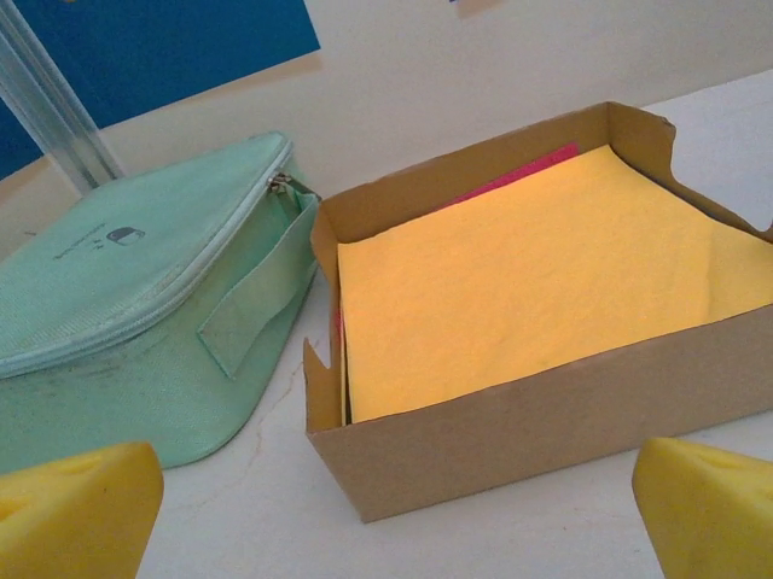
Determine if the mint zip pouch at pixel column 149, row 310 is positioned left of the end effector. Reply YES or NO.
YES
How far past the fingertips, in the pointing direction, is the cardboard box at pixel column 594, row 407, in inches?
2
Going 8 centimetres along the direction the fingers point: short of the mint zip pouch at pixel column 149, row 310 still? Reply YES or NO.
YES
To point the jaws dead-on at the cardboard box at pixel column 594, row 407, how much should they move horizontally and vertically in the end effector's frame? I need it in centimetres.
right 7 and down 3
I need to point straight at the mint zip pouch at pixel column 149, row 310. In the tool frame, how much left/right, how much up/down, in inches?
left 4 and down 1
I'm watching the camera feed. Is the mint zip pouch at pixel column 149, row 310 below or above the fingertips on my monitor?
above
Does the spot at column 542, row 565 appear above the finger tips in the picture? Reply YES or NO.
NO
